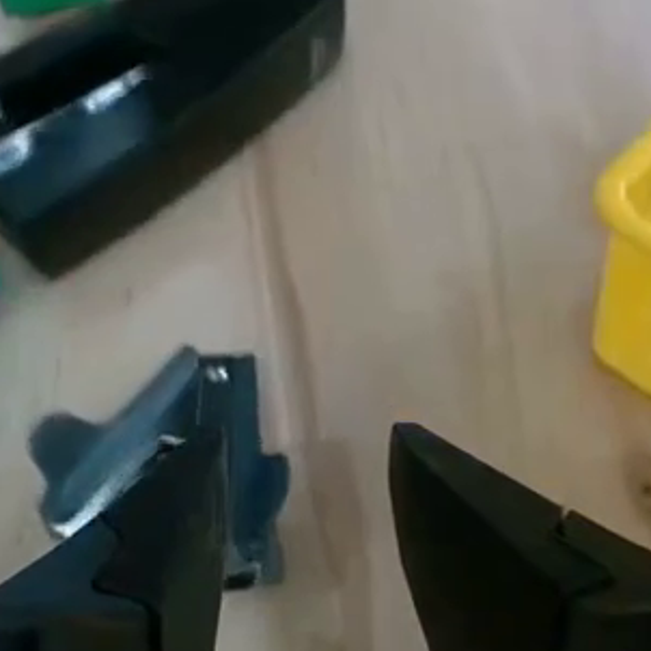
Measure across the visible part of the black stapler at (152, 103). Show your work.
True size ≈ 5.3 cm
Edges: (104, 7), (193, 184)
Size in pixels = √((193 − 104)² + (184 − 7)²) = 198 px
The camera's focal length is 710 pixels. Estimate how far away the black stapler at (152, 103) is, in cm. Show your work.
Depth = focal length × true size ÷ size in pixels = 710 × 5.3 ÷ 198 = 19.0 cm
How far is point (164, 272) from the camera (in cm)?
18.6
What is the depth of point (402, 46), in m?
0.22
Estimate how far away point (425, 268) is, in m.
0.18
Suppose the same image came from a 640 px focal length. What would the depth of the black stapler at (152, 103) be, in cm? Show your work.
Depth = focal length × true size ÷ size in pixels = 640 × 5.3 ÷ 198 = 17.1 cm
